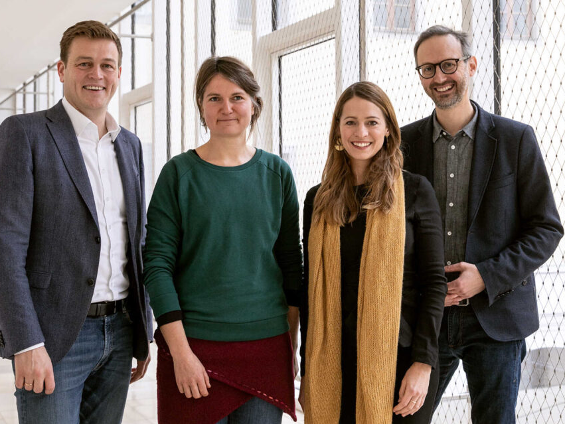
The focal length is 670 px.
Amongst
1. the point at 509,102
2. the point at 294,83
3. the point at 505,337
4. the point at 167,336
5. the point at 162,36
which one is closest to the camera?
the point at 167,336

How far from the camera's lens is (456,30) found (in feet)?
7.18

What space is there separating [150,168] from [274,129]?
303 cm

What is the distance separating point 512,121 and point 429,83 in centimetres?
29

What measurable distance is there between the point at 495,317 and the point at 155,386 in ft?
11.2

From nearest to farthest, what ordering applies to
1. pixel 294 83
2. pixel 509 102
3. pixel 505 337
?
1. pixel 505 337
2. pixel 509 102
3. pixel 294 83

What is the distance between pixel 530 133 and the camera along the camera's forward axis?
213cm

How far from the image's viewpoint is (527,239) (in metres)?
2.04

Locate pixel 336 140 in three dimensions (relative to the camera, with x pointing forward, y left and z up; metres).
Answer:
(1.97, -0.16, 0.21)

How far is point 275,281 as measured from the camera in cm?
184

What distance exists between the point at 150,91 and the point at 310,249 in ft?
18.8

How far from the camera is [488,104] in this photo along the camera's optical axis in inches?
126

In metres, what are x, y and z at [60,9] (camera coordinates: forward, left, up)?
(7.10, 2.36, 2.15)

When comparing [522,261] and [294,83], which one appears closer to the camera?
[522,261]

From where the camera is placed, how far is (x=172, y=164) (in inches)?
71.9

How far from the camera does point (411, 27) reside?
3.77 metres

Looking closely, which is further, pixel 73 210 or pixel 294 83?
pixel 294 83

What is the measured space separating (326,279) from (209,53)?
4.52m

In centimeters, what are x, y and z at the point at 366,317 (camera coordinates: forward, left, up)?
(177, -22, -28)

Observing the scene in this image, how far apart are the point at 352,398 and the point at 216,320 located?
1.47 ft

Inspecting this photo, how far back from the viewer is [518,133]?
83.5 inches

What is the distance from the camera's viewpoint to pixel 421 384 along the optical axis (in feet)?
5.82

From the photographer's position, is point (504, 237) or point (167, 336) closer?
point (167, 336)
